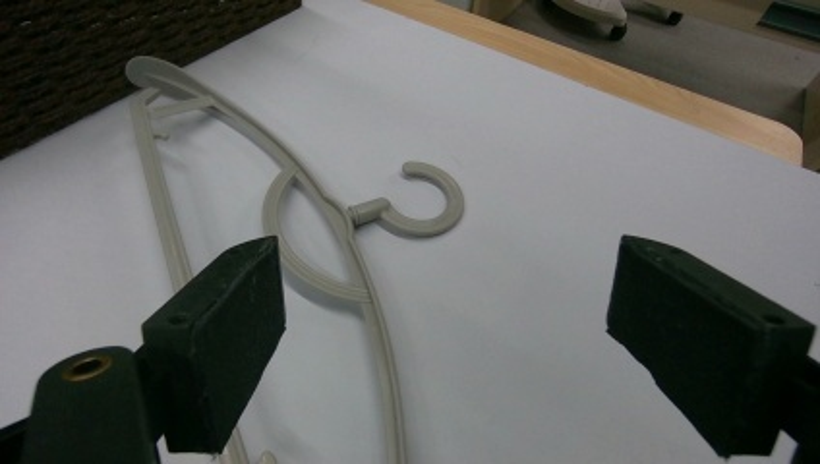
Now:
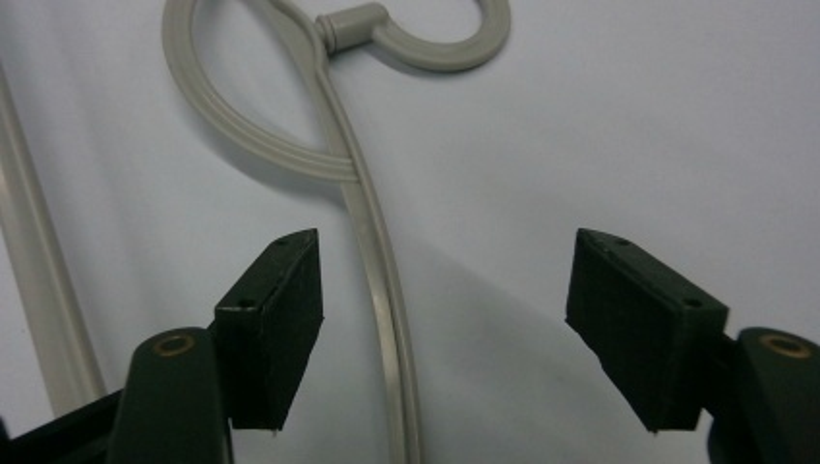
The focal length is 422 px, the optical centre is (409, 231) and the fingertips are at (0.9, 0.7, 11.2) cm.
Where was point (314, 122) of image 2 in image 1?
[345, 268]
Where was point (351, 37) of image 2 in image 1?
[367, 217]
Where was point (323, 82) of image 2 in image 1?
[351, 243]
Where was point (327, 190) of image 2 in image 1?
[353, 307]
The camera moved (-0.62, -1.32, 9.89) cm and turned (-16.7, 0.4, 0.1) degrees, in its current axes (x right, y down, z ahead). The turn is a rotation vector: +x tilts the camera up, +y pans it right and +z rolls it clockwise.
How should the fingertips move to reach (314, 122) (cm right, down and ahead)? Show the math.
Match in image 1: (345, 268)
Lens distortion: small
Corrected for the turn = (345, 268) rotated by (16.7, -0.4, -0.1) degrees = (341, 144)
Parallax in x = 341 - 314 = 27 px
Pixels from centre = 341 - 409 = -68 px
Depth = (focal length * move right - pixels from centre * move ahead) / parallax = (422 * (-0.62) - (-68) * 9.89) / 27 = (-261.64 - (-672.52)) / 27 = 410.88 / 27 = 15.2 cm
Right of the camera = (x - centre x) * depth / focal length = (314 - 409) * 15.2 / 422 = -3.4 cm
Down from the camera = (y - centre y) * depth / focal length = (122 - 231) * 15.2 / 422 = -3.9 cm
From the fingertips = (right, down, depth) - fingertips = (-3.4, -3.9, 15.2) - (0.9, 0.7, 11.2) = (-4.3, -4.6, 4.0) cm
Between the fingers? no
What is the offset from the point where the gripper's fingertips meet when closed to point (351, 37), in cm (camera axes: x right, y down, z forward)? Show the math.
Match in image 1: (367, 217)
Lens distortion: small
Corrected for the turn = (367, 217) rotated by (16.7, -0.4, -0.1) degrees = (361, 89)
Parallax in y = 89 - 37 = 52 px
Pixels from centre = 89 - 231 = -142 px
Depth = (focal length * move down - pixels from centre * move ahead) / parallax = (422 * (-1.32) - (-142) * 9.89) / 52 = (-557.04 - (-1404.38)) / 52 = 847.34 / 52 = 16.3 cm
Right of the camera = (x - centre x) * depth / focal length = (351 - 409) * 16.3 / 422 = -2.2 cm
Down from the camera = (y - centre y) * depth / focal length = (37 - 231) * 16.3 / 422 = -7.5 cm
From the fingertips = (right, down, depth) - fingertips = (-2.2, -7.5, 16.3) - (0.9, 0.7, 11.2) = (-3.1, -8.2, 5.1) cm
Between the fingers? no
